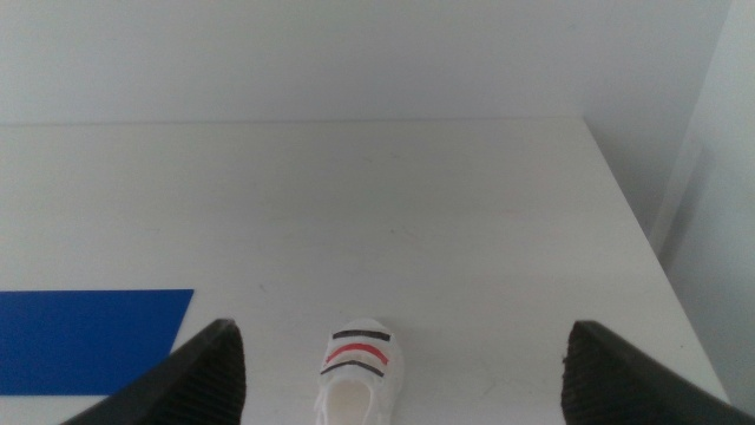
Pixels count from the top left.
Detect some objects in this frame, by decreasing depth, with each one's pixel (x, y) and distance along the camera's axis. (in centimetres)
- blue rectangular mat: [92, 342], 40.5 cm
- white striped shoe: [360, 379], 32.2 cm

